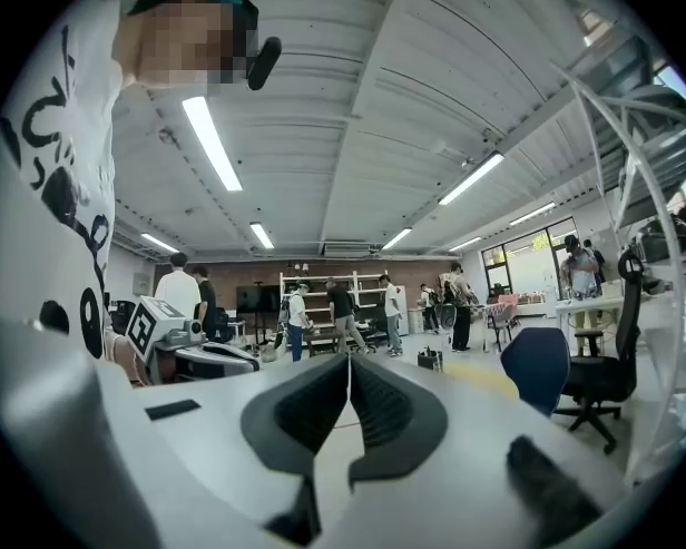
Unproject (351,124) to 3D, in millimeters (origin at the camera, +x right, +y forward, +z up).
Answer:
(67, 1294, 1448)

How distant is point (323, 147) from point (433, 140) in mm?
1276

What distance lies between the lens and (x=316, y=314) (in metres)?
4.815

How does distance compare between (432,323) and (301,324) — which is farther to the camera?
(432,323)

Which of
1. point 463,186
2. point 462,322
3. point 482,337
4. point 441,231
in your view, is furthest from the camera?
point 441,231

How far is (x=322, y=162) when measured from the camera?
199.2cm

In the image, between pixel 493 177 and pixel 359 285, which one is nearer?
pixel 493 177

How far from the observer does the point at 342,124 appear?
4.702ft

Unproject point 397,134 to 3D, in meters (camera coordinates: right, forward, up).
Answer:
(0.617, 1.562, 1.640)

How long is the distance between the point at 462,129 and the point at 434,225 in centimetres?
292.6

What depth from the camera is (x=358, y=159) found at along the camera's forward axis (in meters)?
1.982

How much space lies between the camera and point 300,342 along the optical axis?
262.2cm

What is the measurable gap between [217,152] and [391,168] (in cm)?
217.5

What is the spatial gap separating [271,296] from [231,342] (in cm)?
155.1

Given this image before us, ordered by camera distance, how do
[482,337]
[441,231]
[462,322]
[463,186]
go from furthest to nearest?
[441,231] > [482,337] > [462,322] > [463,186]

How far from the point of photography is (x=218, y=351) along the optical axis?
0.665 feet

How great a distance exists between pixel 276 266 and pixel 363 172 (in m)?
3.741

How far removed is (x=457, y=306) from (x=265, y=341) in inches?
174.70

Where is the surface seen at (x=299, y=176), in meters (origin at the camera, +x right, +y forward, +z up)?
(-0.653, 2.222, 1.430)

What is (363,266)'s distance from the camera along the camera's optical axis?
5268 millimetres

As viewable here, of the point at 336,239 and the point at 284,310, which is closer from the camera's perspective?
the point at 284,310

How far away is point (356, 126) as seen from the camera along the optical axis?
132.9cm

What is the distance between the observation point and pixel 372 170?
221.2 centimetres
